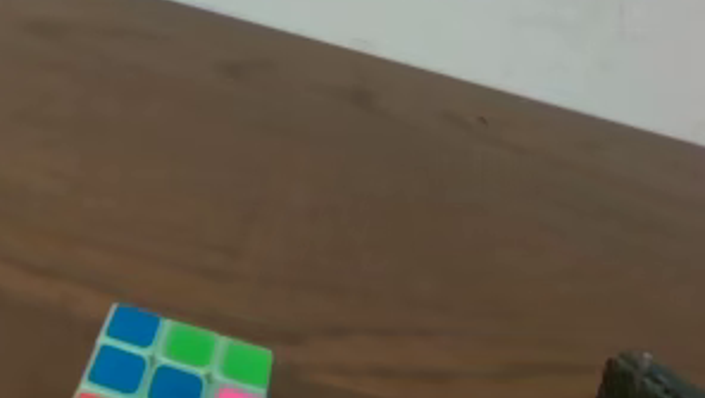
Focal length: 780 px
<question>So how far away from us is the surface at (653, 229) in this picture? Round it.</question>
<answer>The surface at (653, 229) sits about 54 centimeters away.</answer>
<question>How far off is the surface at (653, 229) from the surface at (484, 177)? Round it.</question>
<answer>Roughly 12 centimeters.</answer>
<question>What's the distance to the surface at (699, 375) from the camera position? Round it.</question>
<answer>The depth is 43 centimeters.</answer>
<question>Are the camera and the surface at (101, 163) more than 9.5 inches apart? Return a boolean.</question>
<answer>True</answer>
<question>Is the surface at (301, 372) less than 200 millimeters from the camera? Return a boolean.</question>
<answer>False</answer>
